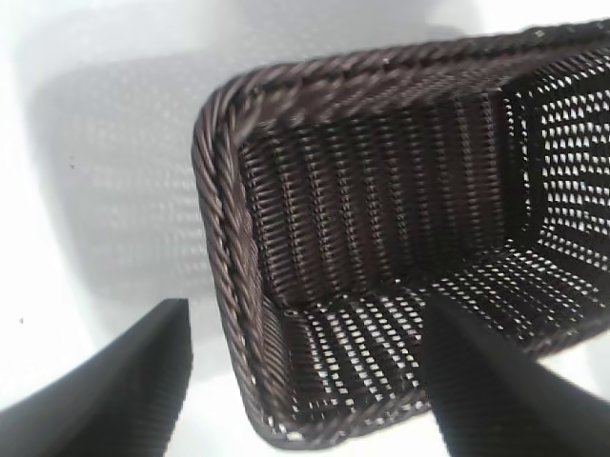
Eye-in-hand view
camera depth of the spot at pixel [257, 271]	12.4 inches
camera-to-spot at pixel [149, 321] distance	4.0 inches
camera depth of the spot at pixel [168, 154]	11.7 inches
the spot at pixel [482, 223]/the spot at pixel [31, 185] closer to camera	the spot at pixel [31, 185]
